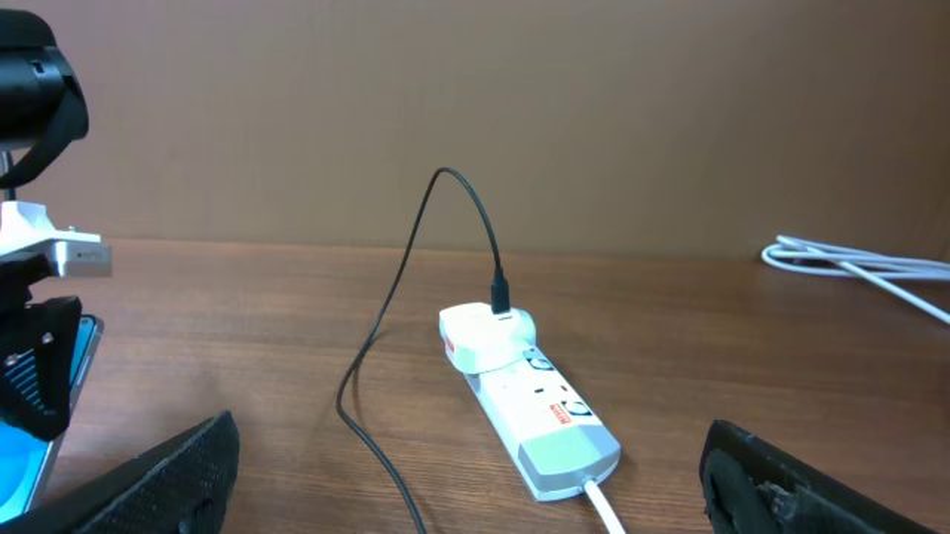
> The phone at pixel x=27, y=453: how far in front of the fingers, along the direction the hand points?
The phone at pixel x=27, y=453 lies ahead of the gripper tips, along the gripper axis, by 12.3 cm.
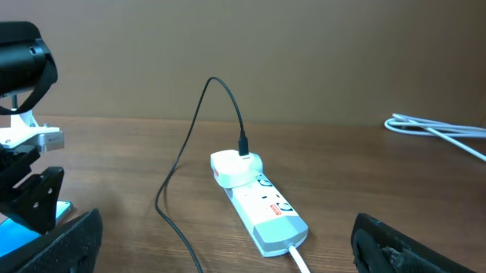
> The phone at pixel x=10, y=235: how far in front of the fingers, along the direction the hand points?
The phone at pixel x=10, y=235 lies ahead of the gripper tips, along the gripper axis, by 15.8 cm.
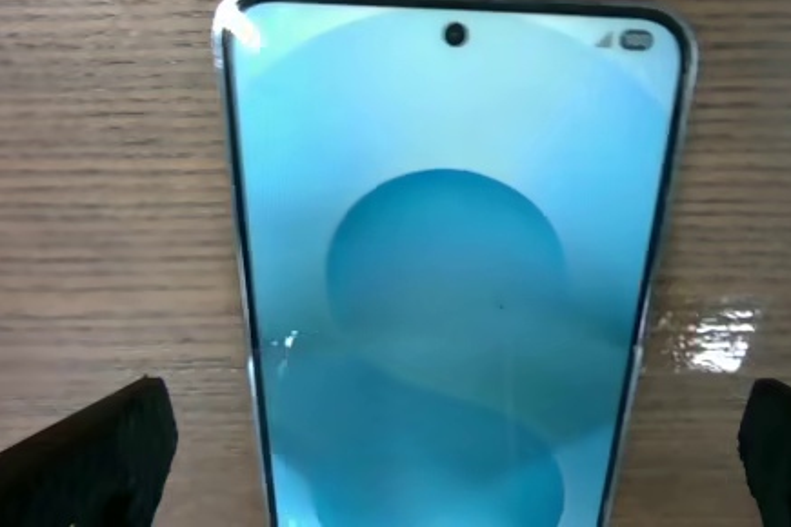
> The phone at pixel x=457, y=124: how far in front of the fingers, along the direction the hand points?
The phone at pixel x=457, y=124 lies ahead of the gripper tips, along the gripper axis, by 1.6 cm.
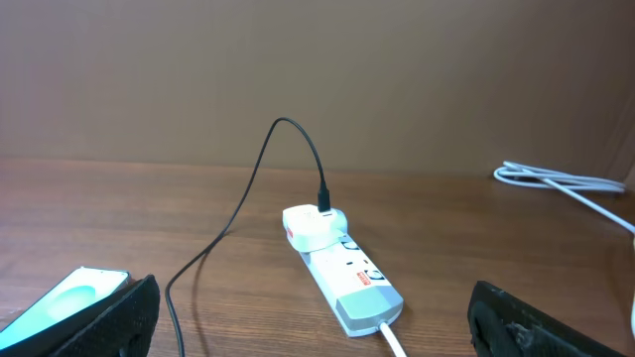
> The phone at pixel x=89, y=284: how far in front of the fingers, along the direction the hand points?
The phone at pixel x=89, y=284 lies ahead of the gripper tips, along the gripper axis, by 18.8 cm.
